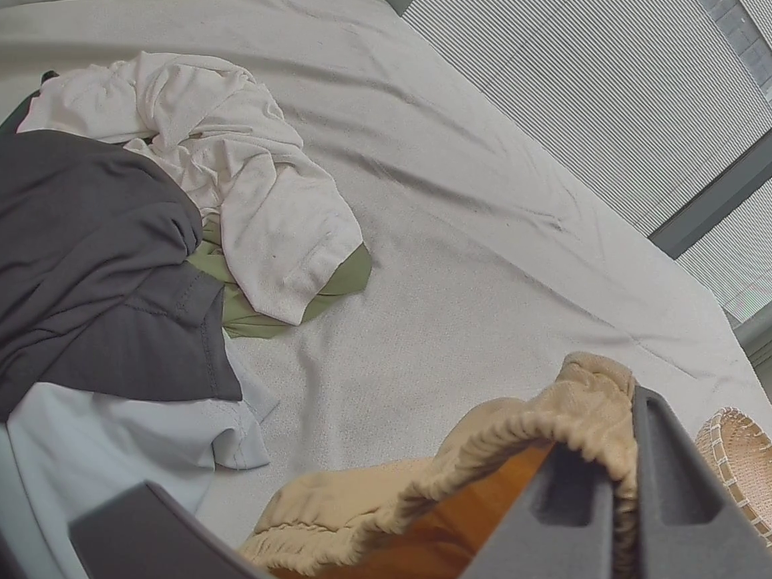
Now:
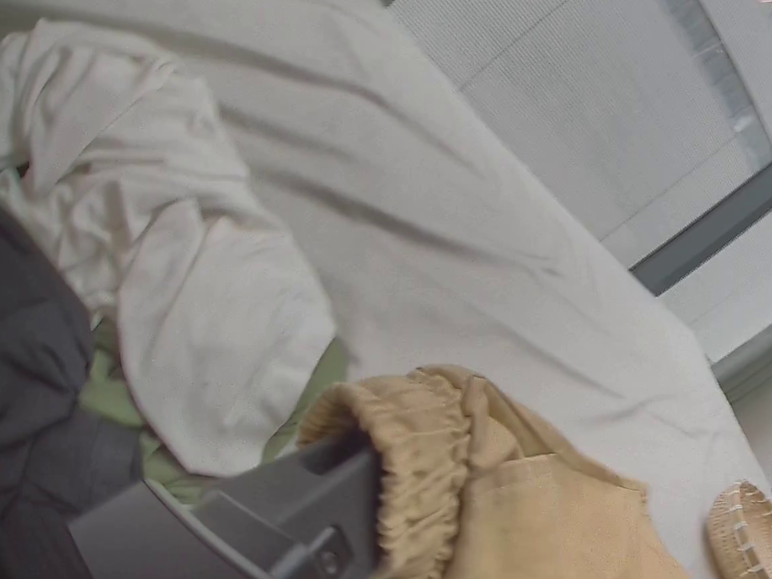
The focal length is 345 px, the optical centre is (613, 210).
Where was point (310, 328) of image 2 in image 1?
[345, 235]
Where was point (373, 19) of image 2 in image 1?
[387, 28]
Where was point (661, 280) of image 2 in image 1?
[679, 242]
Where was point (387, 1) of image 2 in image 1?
[399, 10]
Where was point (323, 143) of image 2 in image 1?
[355, 125]
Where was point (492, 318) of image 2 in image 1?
[491, 251]
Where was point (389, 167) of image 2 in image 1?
[408, 141]
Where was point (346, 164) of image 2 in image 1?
[374, 139]
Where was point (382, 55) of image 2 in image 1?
[399, 57]
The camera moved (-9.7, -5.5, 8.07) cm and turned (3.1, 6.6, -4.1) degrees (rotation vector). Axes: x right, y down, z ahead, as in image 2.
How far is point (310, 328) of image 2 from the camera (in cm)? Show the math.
Same point in image 1: (345, 235)
Lens distortion: too large to triangulate
Estimated depth ≈ 16.5 cm
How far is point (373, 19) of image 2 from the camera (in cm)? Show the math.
Same point in image 1: (387, 28)
Lens distortion: too large to triangulate
Estimated depth ≈ 59.7 cm
